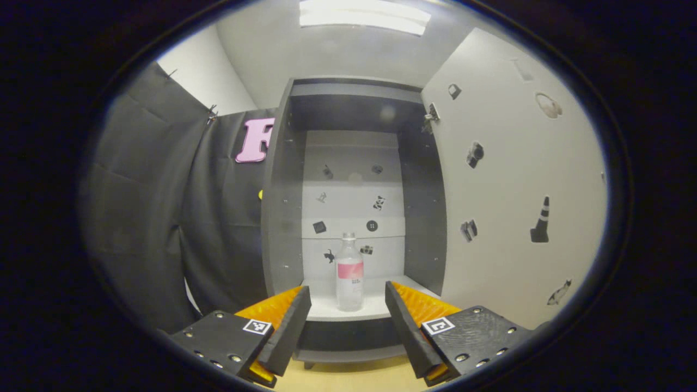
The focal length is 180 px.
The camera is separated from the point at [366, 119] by 541 mm.
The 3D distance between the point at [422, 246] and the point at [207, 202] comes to 1018 mm.
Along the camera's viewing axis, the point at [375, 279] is 552 mm out.
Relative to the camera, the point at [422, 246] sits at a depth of 460 mm.
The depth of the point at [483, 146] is 216 mm.
